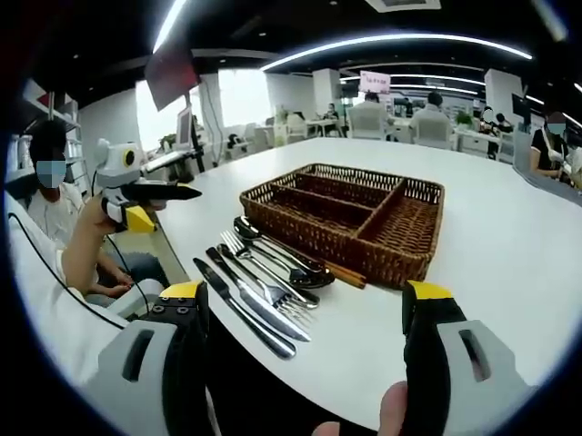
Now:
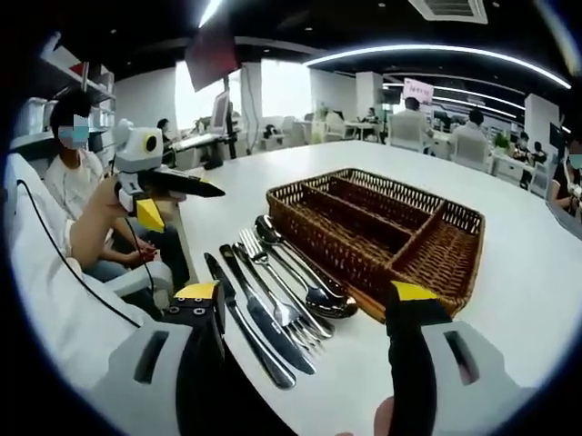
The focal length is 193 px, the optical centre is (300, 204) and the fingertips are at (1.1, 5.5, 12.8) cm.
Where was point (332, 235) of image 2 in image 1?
[302, 221]
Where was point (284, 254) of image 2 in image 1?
[264, 246]
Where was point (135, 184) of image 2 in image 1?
[120, 197]
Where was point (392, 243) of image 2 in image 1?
[359, 222]
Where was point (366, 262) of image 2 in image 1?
[335, 239]
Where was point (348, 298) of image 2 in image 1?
[325, 271]
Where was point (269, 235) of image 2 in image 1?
[248, 232]
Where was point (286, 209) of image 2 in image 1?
[259, 206]
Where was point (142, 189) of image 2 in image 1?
[128, 199]
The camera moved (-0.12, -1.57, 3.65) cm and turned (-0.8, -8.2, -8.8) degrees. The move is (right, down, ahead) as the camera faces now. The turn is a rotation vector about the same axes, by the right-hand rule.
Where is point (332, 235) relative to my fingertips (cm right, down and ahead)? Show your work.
In image 1: (302, 221)
Lens distortion: too large to triangulate
Depth ≈ 23.3 cm
Right of the camera = (x - centre x) * depth / focal length = (332 - 300) * 23.3 / 193 = 3.9 cm
Down from the camera = (y - centre y) * depth / focal length = (235 - 204) * 23.3 / 193 = 3.7 cm
Offset = (right, down, depth) - fingertips = (3.9, 3.7, 23.3) - (1.1, 5.5, 12.8) = (2.8, -1.8, 10.5) cm
Would the fingertips close on that exact spot? no
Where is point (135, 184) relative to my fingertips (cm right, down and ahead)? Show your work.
In image 1: (120, 197)
Lens distortion: too large to triangulate
Depth ≈ 18.8 cm
Right of the camera ≈ -22.3 cm
Down from the camera ≈ -2.7 cm
Offset = (right, down, depth) - fingertips = (-22.3, -2.7, 18.8) - (1.1, 5.5, 12.8) = (-23.4, -8.2, 6.0) cm
Would the fingertips close on that exact spot? no
